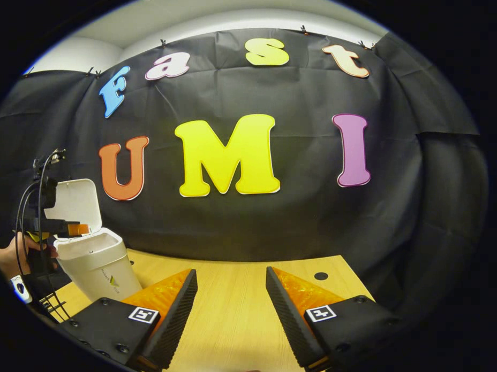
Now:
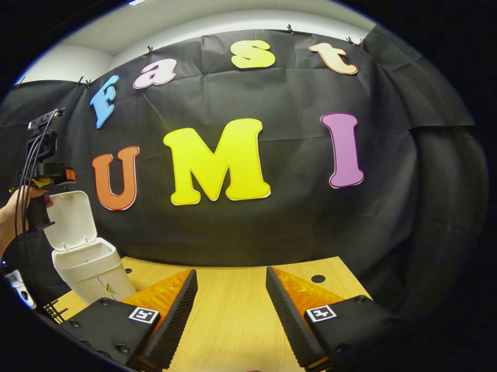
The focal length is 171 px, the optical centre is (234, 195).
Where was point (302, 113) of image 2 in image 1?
[314, 112]
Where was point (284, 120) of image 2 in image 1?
[296, 118]
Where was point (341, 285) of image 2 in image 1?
[343, 283]
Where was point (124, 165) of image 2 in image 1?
[132, 156]
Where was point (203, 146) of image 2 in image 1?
[215, 138]
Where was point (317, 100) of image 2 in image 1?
[328, 100]
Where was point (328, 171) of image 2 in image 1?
[336, 170]
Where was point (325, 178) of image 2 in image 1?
[334, 176]
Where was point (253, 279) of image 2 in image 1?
[257, 275]
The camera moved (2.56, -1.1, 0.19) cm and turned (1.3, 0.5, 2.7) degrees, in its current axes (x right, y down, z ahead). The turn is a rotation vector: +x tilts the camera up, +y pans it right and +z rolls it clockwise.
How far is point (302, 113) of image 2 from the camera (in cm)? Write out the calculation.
In image 1: (314, 112)
Lens distortion: too large to triangulate
Depth ≈ 51.7 cm
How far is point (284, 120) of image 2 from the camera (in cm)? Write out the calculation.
In image 1: (296, 118)
Lens distortion: too large to triangulate
Depth ≈ 53.1 cm
